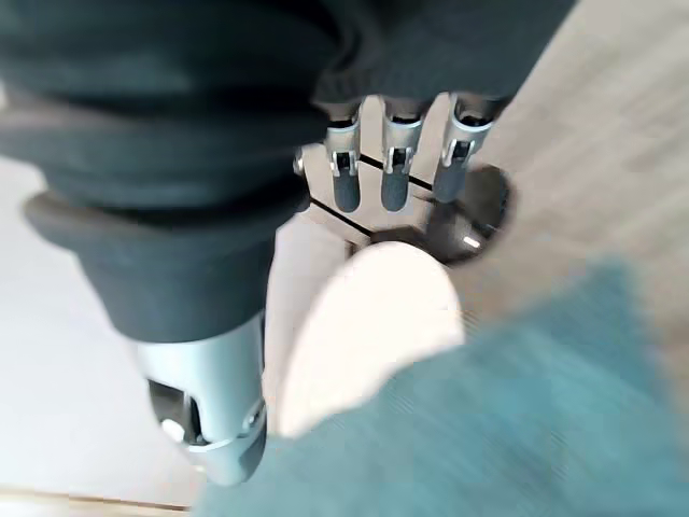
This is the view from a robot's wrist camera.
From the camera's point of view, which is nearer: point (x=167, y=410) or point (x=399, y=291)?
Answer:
point (x=167, y=410)
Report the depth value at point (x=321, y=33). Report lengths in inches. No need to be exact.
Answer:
2 inches
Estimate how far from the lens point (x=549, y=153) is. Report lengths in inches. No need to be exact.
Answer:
35 inches
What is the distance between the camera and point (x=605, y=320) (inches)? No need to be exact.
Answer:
4 inches
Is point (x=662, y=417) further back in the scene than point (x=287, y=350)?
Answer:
no
